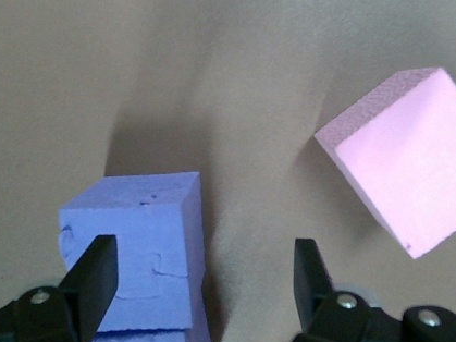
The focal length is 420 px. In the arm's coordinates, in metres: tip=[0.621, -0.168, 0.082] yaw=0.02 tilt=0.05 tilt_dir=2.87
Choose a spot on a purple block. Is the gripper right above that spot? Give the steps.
Purple block: at (136, 253)
Spot straight below the gripper: (221, 201)
Error right in the picture ~ -0.036 m
Error up in the picture ~ -0.006 m
Picture right, in the arm's axes = (cos(yaw), sin(yaw)) = (cos(0.02), sin(0.02)) = (1.000, 0.020)
Picture up, in the arm's axes = (-sin(yaw), cos(yaw)) = (-0.020, 1.000)
Move = error right * picture right + error up * picture up = -0.036 * (1.000, 0.020) + (-0.006) * (-0.020, 1.000) = (-0.036, -0.007) m
New position = tip + move = (0.621, -0.168) + (-0.036, -0.007) = (0.585, -0.175) m
Length of the move = sqrt((-0.036)**2 + (-0.007)**2) = 0.037 m
Lined up (within 0.02 m)? 0.037 >= 0.02, so no
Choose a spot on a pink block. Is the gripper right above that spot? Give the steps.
Pink block: at (419, 160)
Spot straight below the gripper: (221, 201)
Error right in the picture ~ 0.093 m
Error up in the picture ~ 0.036 m
Picture right, in the arm's axes = (cos(yaw), sin(yaw)) = (cos(0.02), sin(0.02)) = (1.000, 0.020)
Picture up, in the arm's axes = (-sin(yaw), cos(yaw)) = (-0.020, 1.000)
Move = error right * picture right + error up * picture up = 0.093 * (1.000, 0.020) + 0.036 * (-0.020, 1.000) = (0.092, 0.038) m
New position = tip + move = (0.621, -0.168) + (0.092, 0.038) = (0.713, -0.130) m
Length of the move = sqrt(0.092**2 + 0.038**2) = 0.100 m
Lined up (within 0.02 m)? 0.100 >= 0.02, so no
